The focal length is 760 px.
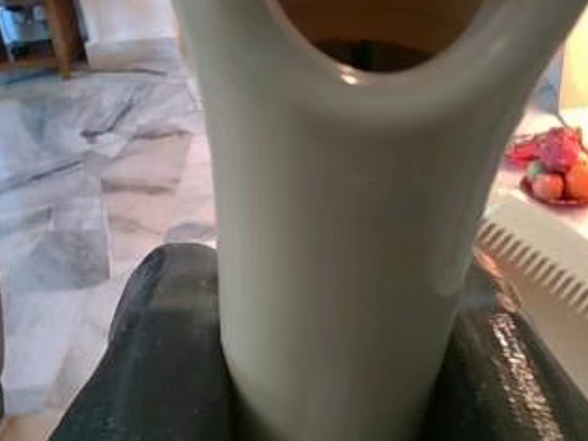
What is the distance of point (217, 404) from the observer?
66 mm

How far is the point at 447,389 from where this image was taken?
0.071 metres

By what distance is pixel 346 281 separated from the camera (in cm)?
5.9

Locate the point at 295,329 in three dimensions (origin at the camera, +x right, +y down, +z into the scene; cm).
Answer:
(0.0, 0.9, 6.2)

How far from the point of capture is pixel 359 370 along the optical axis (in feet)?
0.209

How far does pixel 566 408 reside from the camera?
65mm

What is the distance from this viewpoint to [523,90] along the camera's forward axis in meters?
0.066

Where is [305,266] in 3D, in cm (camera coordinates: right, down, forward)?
(0.1, 0.4, 5.9)

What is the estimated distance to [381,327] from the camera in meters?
0.061

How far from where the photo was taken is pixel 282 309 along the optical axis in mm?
61

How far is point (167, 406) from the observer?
2.46 inches

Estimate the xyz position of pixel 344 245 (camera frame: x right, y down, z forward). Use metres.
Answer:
(0.004, 0.002, 0.058)
